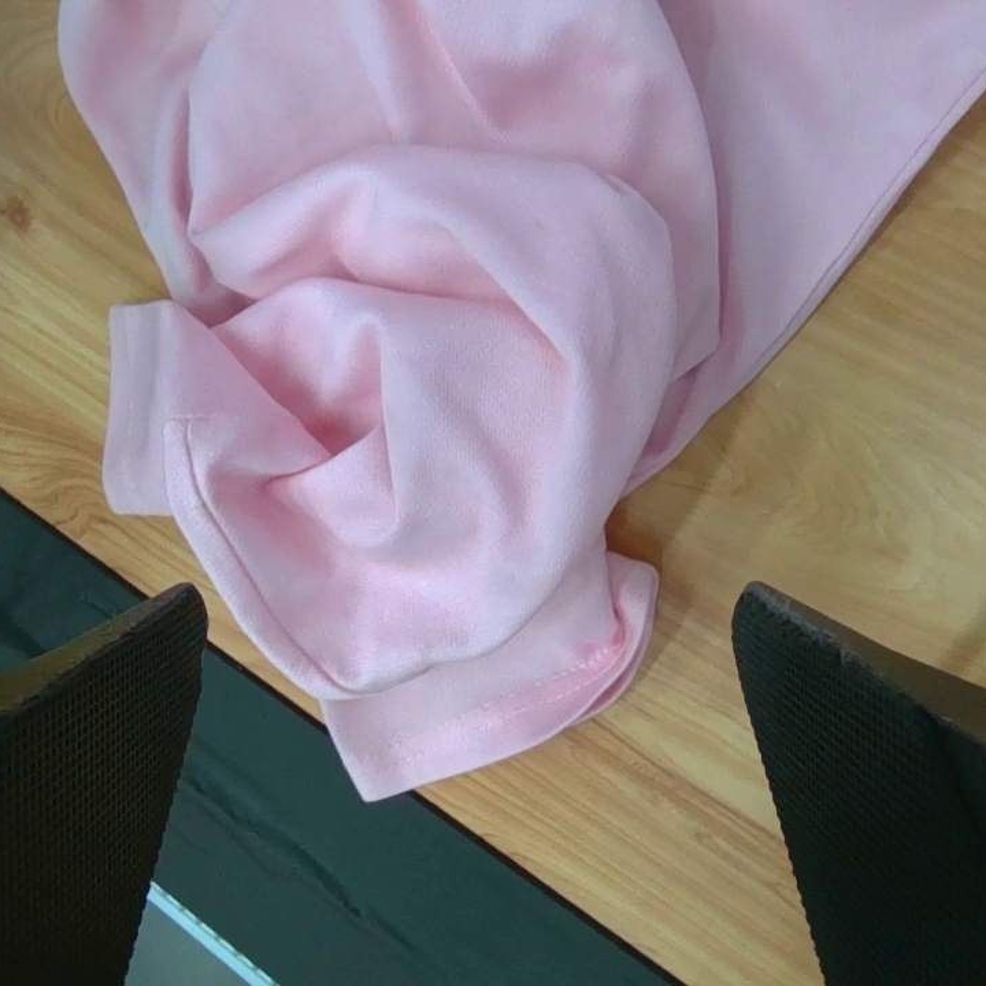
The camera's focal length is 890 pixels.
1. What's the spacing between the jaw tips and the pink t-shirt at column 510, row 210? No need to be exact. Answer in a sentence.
Right now, the pink t-shirt at column 510, row 210 is 12 centimeters from the gripper tips.
